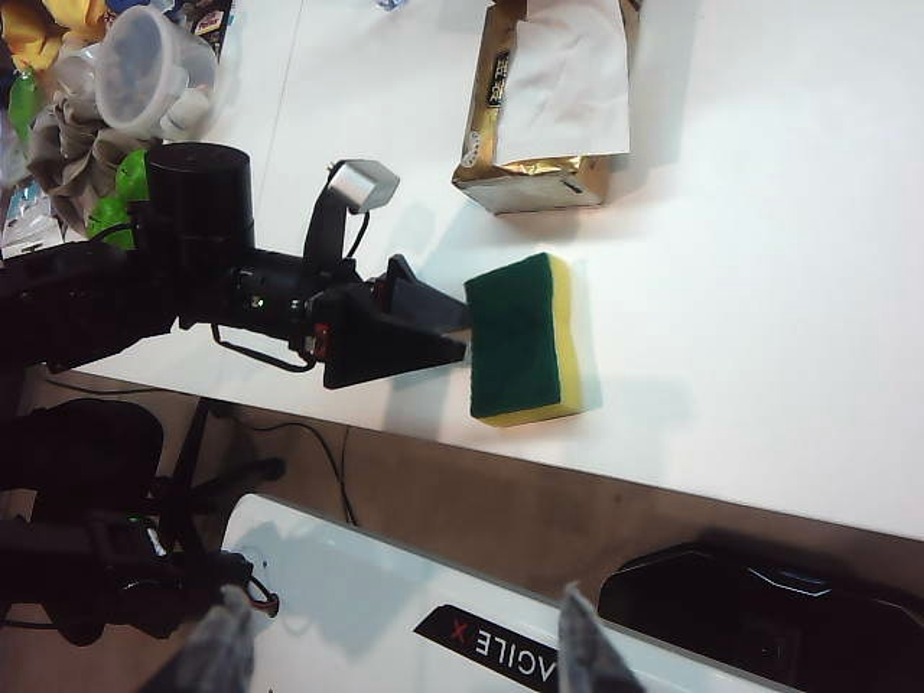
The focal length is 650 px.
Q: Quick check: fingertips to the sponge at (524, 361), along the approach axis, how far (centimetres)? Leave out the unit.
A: 29.4
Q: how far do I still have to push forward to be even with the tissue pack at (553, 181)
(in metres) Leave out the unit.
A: 0.353
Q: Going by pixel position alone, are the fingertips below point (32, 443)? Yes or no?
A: yes
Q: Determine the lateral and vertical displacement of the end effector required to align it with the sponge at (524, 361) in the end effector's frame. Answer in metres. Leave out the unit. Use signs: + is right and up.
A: (0.038, -0.149)
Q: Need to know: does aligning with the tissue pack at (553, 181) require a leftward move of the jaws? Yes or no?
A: no
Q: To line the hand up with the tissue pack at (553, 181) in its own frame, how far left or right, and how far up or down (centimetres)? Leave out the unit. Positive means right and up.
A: (5.5, -4.9)
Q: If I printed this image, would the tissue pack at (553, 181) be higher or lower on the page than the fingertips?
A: higher
